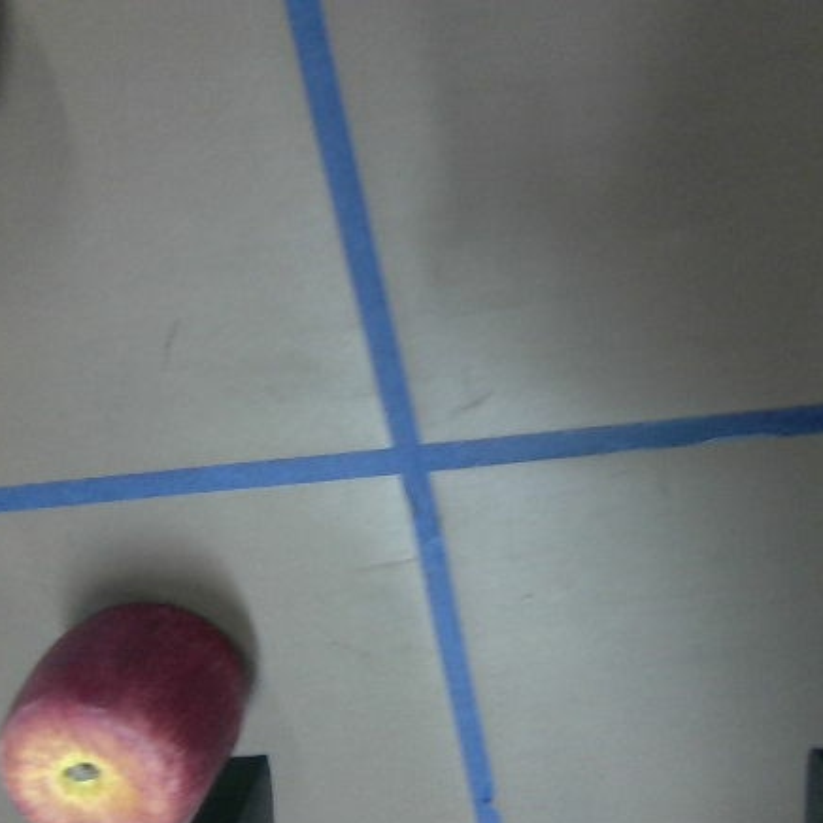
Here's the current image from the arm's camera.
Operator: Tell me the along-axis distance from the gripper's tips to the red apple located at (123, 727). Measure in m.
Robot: 0.129 m
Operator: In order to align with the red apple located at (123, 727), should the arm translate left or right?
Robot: left
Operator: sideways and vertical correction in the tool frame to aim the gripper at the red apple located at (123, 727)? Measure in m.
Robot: 0.129 m to the left, 0.049 m down
